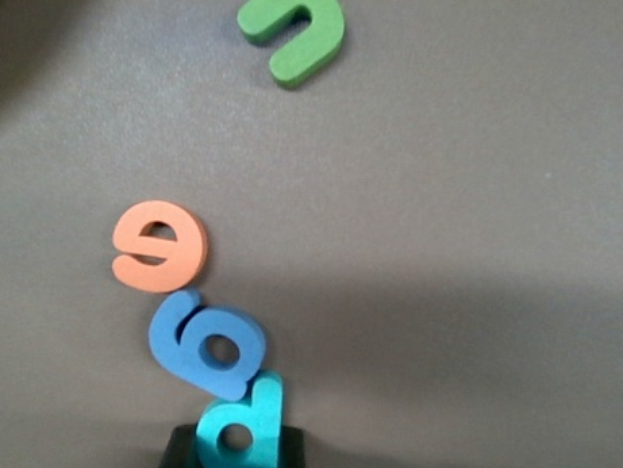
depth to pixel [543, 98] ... 15.1 cm
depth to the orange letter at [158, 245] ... 14.0 cm
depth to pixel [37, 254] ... 14.9 cm
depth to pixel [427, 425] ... 15.4 cm
